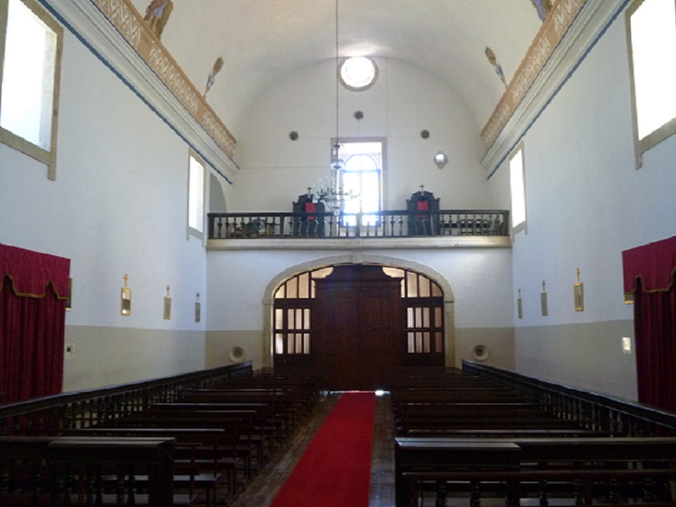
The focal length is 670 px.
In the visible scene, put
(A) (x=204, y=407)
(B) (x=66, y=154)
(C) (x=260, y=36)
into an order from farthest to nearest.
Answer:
(C) (x=260, y=36) → (B) (x=66, y=154) → (A) (x=204, y=407)

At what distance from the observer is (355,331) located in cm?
1870

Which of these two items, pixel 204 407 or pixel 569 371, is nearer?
pixel 204 407

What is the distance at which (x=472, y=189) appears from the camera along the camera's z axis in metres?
20.6

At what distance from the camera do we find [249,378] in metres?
13.2

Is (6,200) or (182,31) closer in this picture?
(6,200)

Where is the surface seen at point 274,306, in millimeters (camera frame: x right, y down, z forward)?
(-1784, 1494, 18704)

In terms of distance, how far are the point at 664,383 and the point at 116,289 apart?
8.85m

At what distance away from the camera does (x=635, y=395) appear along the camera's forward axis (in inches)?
378

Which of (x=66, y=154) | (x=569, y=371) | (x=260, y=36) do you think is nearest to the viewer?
(x=66, y=154)

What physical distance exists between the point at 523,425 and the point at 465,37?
522 inches

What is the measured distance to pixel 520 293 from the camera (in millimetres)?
16857

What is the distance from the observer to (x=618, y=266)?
10.2m

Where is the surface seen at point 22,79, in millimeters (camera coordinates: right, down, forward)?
(-4511, -2483, 9518)

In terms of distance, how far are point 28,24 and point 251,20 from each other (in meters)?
8.12

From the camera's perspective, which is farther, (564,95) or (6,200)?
(564,95)

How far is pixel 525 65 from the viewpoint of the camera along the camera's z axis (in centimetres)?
1444

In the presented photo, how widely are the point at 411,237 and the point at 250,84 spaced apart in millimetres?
6883

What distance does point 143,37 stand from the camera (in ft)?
41.0

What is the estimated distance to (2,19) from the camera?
8283 millimetres

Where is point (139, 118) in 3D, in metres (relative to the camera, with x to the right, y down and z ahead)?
(-3.90, -2.65, 13.04)

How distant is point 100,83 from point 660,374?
969 centimetres

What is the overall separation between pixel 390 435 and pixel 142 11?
8.76 metres
